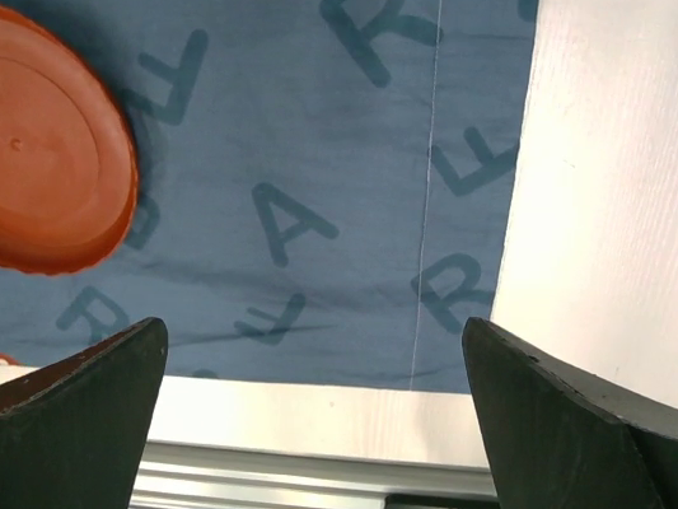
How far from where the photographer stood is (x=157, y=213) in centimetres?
32.5

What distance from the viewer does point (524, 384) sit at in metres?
0.11

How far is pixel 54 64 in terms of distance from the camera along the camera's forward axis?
27.7cm

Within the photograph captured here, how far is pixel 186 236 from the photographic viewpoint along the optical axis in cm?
33.2

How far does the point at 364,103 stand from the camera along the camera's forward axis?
0.28 m

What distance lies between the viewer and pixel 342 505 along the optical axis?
1.474 ft

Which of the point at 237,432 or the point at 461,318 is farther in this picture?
the point at 237,432

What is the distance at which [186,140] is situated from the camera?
299 mm

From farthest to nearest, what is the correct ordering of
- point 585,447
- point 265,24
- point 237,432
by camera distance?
point 237,432 → point 265,24 → point 585,447

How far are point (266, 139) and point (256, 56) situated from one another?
0.153ft

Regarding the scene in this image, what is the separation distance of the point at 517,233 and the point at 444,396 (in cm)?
14.2

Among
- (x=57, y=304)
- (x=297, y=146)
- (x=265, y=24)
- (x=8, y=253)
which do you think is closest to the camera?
(x=265, y=24)

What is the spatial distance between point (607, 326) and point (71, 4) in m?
0.39

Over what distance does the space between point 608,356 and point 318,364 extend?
20.6 centimetres

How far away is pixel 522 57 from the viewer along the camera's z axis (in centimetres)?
26.5

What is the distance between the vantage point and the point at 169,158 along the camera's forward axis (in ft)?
1.00

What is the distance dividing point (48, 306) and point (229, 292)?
0.15 metres

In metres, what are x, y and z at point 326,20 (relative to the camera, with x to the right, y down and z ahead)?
(-0.007, -0.124, 0.263)

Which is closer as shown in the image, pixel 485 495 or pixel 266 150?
pixel 266 150

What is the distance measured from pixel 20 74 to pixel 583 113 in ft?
1.06

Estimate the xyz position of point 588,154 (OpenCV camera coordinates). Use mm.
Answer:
(143, -57, 288)

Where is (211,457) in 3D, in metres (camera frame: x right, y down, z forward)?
(-0.114, 0.181, 0.439)
